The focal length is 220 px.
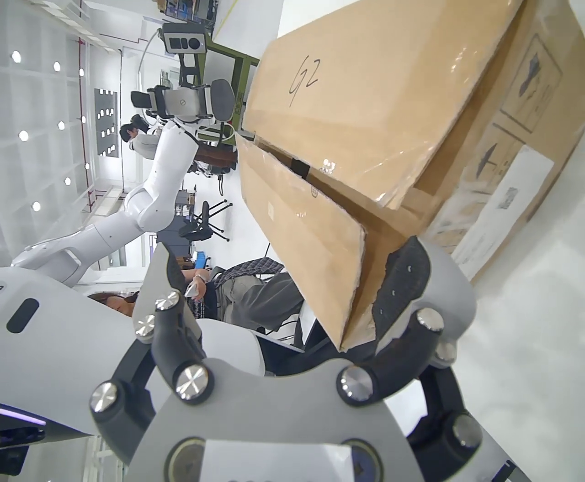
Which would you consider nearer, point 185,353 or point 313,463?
point 313,463

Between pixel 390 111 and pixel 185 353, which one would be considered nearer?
pixel 185 353

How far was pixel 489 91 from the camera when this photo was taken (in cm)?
8.3

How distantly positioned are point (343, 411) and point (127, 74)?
23.883 ft

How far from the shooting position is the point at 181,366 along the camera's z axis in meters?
0.062

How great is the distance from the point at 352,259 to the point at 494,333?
7.90 inches

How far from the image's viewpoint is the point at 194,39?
324mm

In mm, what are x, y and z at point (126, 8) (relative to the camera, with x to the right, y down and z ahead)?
(-3366, -4637, 3918)

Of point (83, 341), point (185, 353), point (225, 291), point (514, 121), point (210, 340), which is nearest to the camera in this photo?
point (185, 353)

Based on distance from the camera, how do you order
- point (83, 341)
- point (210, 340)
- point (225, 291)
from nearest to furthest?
point (83, 341) < point (210, 340) < point (225, 291)

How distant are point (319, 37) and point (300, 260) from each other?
20.3cm

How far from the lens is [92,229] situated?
0.543 meters

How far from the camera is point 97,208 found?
5.208 meters

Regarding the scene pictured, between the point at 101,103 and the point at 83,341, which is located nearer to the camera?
the point at 83,341

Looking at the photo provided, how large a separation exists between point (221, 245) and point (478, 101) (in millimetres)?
3741

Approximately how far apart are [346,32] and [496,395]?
36.1cm

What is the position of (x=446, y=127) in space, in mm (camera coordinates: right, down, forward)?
(65, -43, 85)

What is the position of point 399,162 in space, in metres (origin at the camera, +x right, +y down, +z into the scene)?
(0.053, -0.033, 0.102)

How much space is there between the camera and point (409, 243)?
0.305ft

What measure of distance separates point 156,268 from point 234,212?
3.139 meters

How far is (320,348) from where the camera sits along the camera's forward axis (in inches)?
30.92

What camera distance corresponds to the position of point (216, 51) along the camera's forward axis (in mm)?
1422

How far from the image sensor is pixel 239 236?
2.883 metres
